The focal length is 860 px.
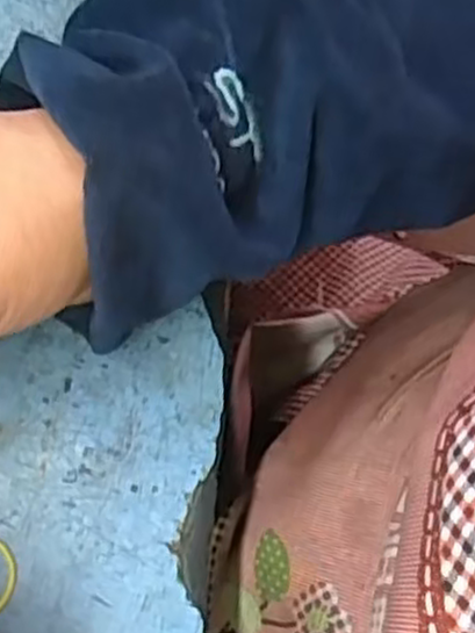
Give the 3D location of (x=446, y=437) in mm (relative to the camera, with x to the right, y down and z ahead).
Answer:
(53, 32, 231)

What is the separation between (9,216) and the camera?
0.237 meters

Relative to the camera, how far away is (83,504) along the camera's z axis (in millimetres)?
303

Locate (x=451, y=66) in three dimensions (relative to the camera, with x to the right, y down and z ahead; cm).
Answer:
(6.8, -8.0, 30.4)

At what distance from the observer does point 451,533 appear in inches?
8.39

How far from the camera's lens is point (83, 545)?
0.298 metres

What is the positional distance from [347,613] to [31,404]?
0.452ft

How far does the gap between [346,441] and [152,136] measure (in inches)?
6.12

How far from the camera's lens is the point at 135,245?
0.248 metres

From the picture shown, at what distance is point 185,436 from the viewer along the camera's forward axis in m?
0.312

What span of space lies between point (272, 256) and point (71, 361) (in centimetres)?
9.2

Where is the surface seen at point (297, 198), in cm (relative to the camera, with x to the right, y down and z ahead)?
(1.7, -3.5, 27.4)

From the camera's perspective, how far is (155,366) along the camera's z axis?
32.1cm

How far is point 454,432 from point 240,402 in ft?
0.803

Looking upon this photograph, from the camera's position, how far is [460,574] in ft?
0.685

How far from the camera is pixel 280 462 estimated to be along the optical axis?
36.8 cm
